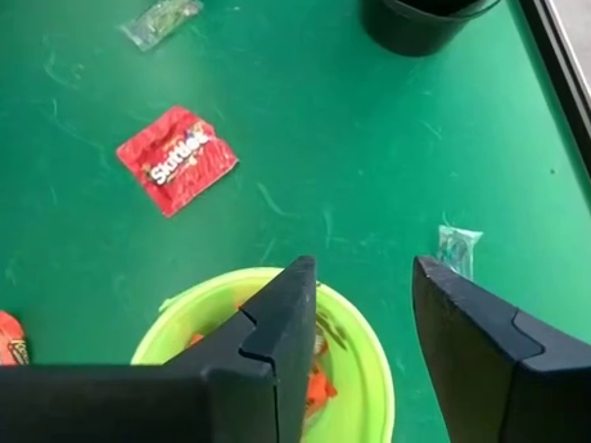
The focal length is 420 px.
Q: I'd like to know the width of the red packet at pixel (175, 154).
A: 7.7 cm
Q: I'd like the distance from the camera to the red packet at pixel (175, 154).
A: 35.8 cm
